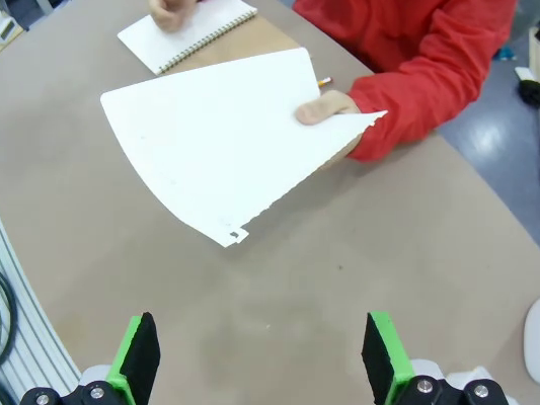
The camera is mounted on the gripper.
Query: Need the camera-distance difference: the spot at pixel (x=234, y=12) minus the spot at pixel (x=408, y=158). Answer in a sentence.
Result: The spot at pixel (x=234, y=12) sits 9.2 centimeters further back.
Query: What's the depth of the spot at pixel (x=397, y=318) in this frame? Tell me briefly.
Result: Approximately 41.8 centimeters.
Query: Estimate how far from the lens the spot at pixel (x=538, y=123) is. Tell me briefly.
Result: Somewhere near 157.3 centimeters.
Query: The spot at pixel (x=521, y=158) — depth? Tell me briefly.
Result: Around 149.9 centimeters.
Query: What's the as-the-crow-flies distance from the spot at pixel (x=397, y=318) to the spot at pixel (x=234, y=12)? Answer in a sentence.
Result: It comes to 54.7 centimeters.
